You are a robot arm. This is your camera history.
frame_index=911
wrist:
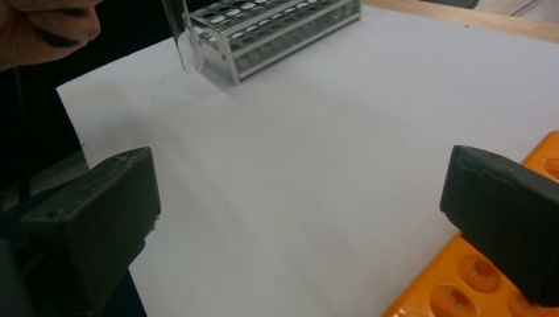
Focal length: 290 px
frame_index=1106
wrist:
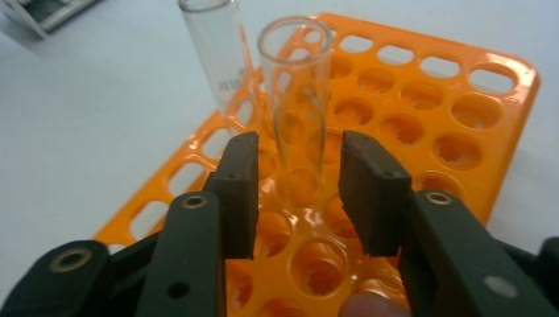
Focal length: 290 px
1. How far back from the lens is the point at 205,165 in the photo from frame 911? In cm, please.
28.8 centimeters
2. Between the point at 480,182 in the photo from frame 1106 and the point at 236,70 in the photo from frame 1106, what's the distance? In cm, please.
9.6 centimeters
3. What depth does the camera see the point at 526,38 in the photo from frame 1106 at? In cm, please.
20.3 centimeters
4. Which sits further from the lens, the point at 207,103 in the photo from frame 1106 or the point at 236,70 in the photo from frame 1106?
the point at 207,103 in the photo from frame 1106
